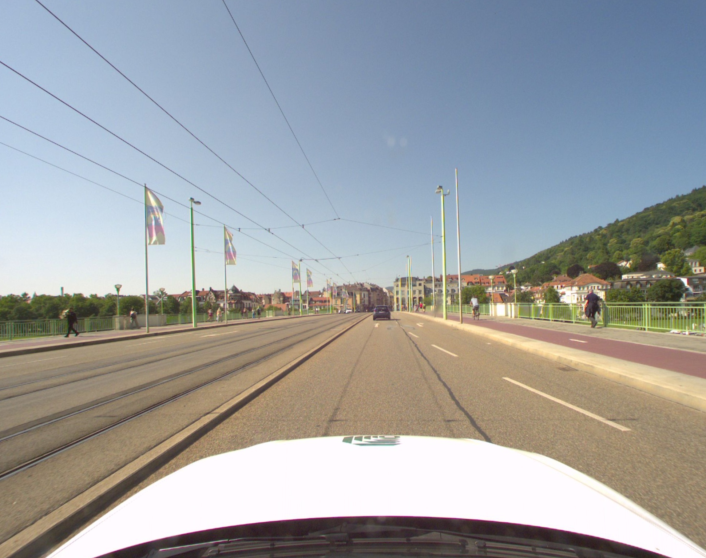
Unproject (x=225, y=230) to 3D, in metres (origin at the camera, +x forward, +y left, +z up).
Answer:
(36.64, 12.83, 4.80)

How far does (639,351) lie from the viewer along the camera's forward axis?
326 inches

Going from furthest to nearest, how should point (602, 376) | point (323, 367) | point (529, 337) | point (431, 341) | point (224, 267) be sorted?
point (224, 267)
point (431, 341)
point (529, 337)
point (323, 367)
point (602, 376)

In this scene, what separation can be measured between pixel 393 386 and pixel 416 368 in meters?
1.94

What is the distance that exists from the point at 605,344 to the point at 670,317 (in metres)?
4.01

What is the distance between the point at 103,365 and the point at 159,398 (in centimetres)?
563

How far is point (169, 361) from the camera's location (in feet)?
32.6

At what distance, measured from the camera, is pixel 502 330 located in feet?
51.7

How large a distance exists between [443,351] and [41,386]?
9.89 m

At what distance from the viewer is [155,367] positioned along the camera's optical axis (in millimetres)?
9112

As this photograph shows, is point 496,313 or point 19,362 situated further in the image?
point 496,313

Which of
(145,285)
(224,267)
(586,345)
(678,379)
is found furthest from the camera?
(224,267)

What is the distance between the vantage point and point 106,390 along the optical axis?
6.50 metres

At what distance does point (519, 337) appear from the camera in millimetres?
12565

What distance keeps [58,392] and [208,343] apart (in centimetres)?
841

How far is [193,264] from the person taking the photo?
3031 cm

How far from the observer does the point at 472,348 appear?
452 inches

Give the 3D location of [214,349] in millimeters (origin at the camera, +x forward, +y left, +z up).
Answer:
(12500, 4842, -2472)

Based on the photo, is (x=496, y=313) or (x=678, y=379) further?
(x=496, y=313)

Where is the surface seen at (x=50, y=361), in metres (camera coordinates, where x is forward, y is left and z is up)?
(12.15, 10.16, -2.77)

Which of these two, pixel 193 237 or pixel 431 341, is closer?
pixel 431 341

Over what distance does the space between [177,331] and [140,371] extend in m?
19.5

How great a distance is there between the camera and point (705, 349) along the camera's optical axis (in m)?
7.94
